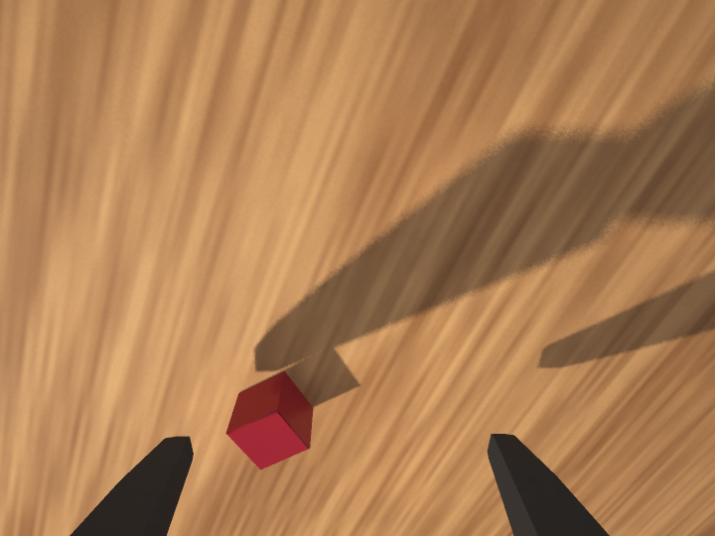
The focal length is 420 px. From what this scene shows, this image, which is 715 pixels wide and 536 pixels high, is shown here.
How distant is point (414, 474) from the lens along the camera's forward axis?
173 mm

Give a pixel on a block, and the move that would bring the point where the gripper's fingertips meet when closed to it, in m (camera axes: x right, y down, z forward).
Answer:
(271, 421), offset (-0.022, -0.006, 0.002)

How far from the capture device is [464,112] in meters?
0.114

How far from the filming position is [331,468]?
0.169m

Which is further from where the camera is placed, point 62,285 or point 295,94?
point 62,285

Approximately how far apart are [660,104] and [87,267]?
0.173 meters

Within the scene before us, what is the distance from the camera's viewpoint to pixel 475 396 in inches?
6.16

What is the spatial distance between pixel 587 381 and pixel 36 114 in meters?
0.195

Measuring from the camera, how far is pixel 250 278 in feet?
0.435

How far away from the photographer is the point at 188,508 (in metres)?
0.176

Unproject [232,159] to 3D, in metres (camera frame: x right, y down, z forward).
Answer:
(-0.035, -0.030, 0.117)

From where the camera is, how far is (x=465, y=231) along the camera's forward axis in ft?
0.422

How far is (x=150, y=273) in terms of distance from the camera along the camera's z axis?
0.130 meters

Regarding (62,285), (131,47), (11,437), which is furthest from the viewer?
(11,437)

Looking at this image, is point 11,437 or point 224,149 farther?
point 11,437

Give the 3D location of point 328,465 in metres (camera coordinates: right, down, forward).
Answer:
(-0.012, 0.079, 0.169)

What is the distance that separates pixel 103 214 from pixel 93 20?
1.98 inches

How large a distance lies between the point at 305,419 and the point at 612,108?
134mm
